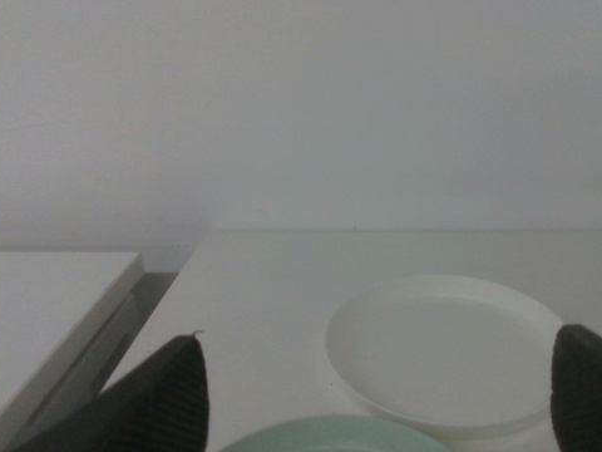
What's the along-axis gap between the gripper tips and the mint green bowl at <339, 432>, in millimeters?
198 mm.
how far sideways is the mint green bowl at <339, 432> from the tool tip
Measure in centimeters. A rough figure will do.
2 cm left.
